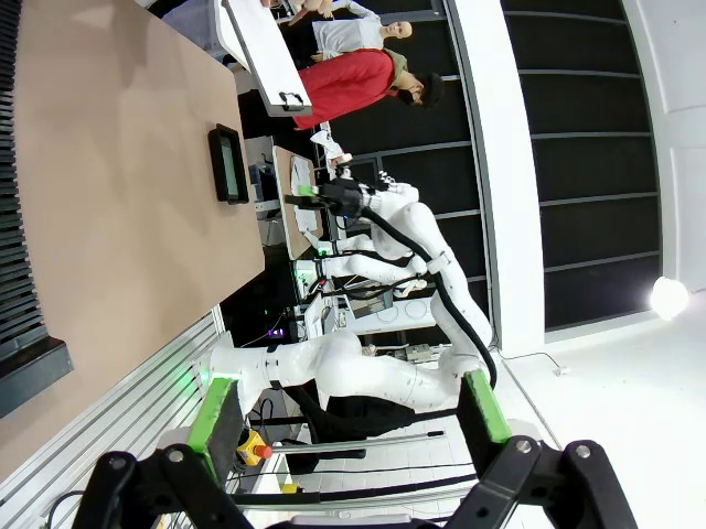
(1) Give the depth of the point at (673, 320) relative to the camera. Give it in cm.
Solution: As far as I can tell, the point at (673, 320) is 432 cm from the camera.
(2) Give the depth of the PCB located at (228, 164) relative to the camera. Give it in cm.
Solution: As far as I can tell, the PCB located at (228, 164) is 92 cm from the camera.
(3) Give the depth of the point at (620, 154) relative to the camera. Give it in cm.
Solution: As far as I can tell, the point at (620, 154) is 430 cm from the camera.
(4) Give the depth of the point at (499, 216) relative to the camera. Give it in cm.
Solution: As far as I can tell, the point at (499, 216) is 445 cm from the camera.
